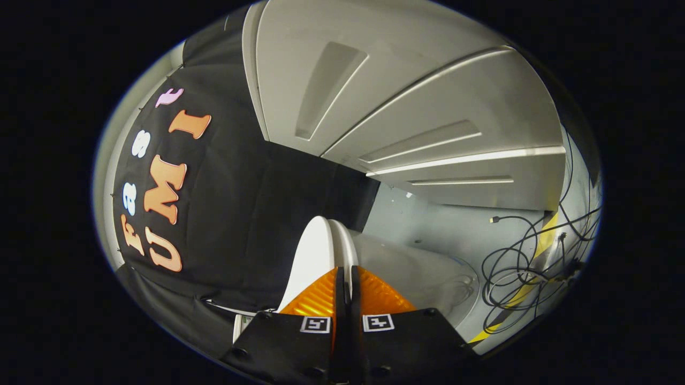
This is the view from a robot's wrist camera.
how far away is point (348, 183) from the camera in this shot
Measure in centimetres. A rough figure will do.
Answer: Approximately 118 cm.
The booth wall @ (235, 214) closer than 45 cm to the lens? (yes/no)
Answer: No
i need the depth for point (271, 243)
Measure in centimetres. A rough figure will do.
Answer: 102 cm or so.
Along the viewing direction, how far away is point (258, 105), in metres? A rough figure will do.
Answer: It's 0.21 m away.
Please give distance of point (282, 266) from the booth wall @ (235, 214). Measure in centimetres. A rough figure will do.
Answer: Straight line: 54 cm.
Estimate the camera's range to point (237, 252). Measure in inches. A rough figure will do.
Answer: Estimated at 36 in.
